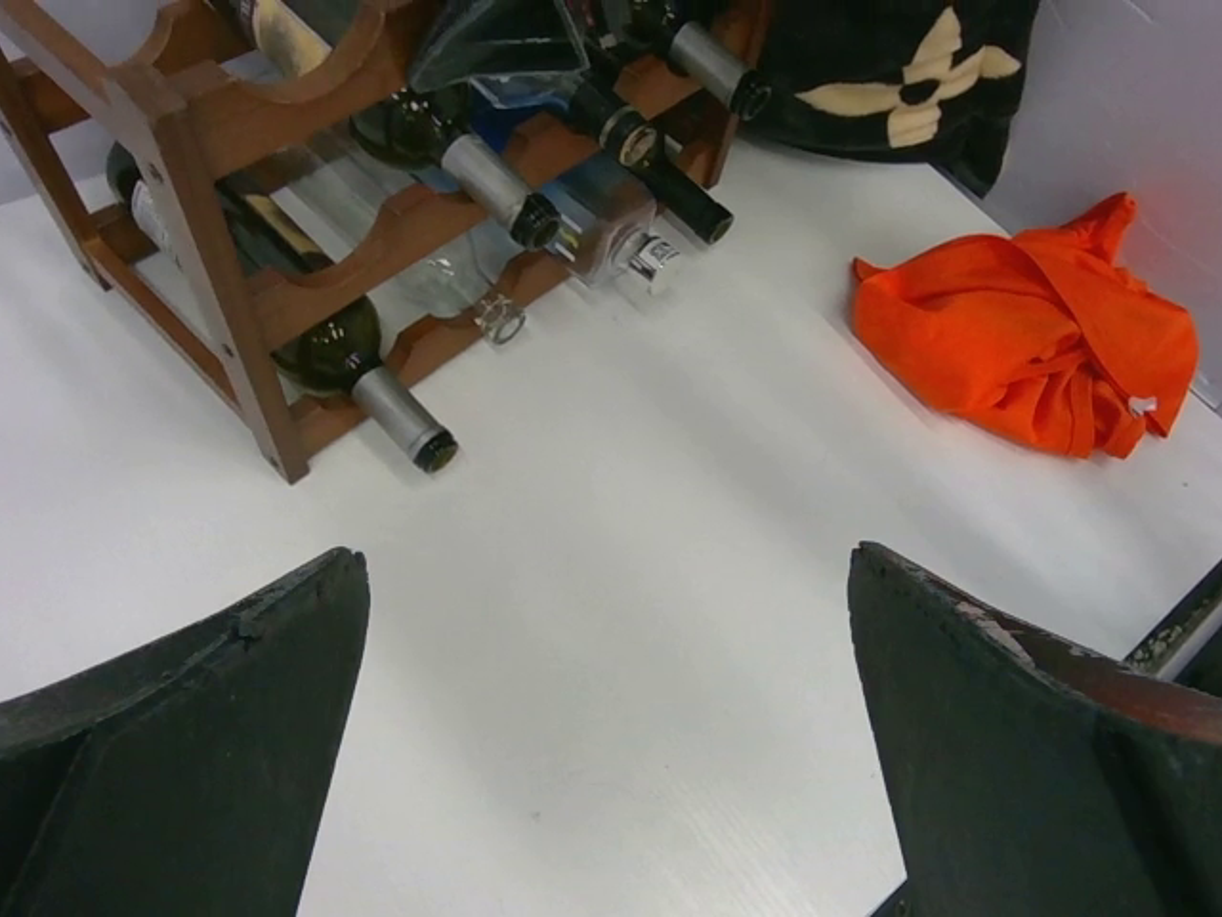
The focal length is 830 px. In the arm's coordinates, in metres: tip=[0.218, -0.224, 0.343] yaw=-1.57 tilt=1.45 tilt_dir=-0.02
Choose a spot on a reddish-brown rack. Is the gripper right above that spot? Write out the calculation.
Reddish-brown rack: pixel (201, 123)
Where the gripper would land: (525, 839)
Gap right in the image ~ -0.138 m
Gap up in the image ~ 0.197 m
Image right, in the arm's axes = (cos(yaw), sin(yaw)) = (cos(-1.57), sin(-1.57)) = (0.001, -1.000)
Image up, in the arm's axes = (-sin(yaw), cos(yaw)) = (1.000, 0.001)
Move = gap right * image right + gap up * image up = -0.138 * (0.001, -1.000) + 0.197 * (1.000, 0.001) = (0.197, 0.138) m
Target = tip + move = (0.218, -0.224) + (0.197, 0.138) = (0.415, -0.086) m
Length of the move = sqrt(0.197**2 + 0.138**2) = 0.241 m
Lined up (within 0.02 m)? 0.241 >= 0.02, so no
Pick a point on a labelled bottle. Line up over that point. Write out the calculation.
Labelled bottle: pixel (415, 132)
Where the gripper would land: (525, 839)
Gap right in the image ~ -0.083 m
Gap up in the image ~ 0.321 m
Image right, in the arm's axes = (cos(yaw), sin(yaw)) = (cos(-1.57), sin(-1.57)) = (0.001, -1.000)
Image up, in the arm's axes = (-sin(yaw), cos(yaw)) = (1.000, 0.001)
Move = gap right * image right + gap up * image up = -0.083 * (0.001, -1.000) + 0.321 * (1.000, 0.001) = (0.321, 0.083) m
Target = tip + move = (0.218, -0.224) + (0.321, 0.083) = (0.539, -0.141) m
Length of the move = sqrt(0.321**2 + 0.083**2) = 0.332 m
Lined up to begin with (within 0.02 m)? 0.332 >= 0.02, so no
